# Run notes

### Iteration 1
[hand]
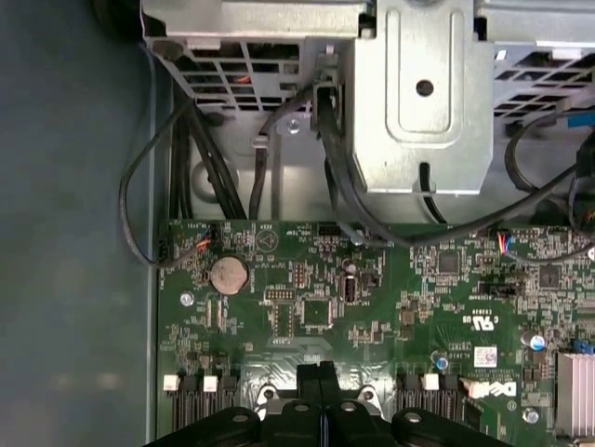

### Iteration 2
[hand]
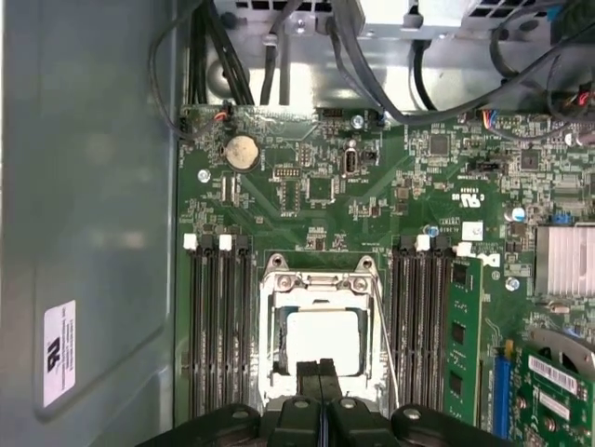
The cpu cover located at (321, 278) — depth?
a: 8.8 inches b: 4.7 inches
a
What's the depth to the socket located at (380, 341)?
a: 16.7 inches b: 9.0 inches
b
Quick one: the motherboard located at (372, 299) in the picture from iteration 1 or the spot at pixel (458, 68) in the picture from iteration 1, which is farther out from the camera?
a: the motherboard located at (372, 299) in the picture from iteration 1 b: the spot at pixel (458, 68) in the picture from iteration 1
a
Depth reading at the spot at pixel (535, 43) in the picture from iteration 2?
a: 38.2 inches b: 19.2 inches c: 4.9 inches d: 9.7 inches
d
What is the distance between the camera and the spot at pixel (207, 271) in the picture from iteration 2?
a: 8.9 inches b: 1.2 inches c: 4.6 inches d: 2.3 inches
a
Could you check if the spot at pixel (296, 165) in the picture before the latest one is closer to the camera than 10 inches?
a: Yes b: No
a
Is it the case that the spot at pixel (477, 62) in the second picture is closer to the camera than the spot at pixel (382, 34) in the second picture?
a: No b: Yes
a
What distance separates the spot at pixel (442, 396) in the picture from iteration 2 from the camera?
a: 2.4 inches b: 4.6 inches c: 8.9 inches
c
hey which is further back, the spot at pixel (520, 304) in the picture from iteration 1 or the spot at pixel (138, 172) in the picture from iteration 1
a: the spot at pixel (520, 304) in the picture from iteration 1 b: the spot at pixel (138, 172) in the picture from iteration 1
a
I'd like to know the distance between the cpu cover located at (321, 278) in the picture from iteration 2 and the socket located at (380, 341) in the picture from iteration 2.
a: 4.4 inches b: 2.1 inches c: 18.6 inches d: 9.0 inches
b
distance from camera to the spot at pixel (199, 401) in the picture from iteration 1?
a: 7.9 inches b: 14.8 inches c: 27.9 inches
a
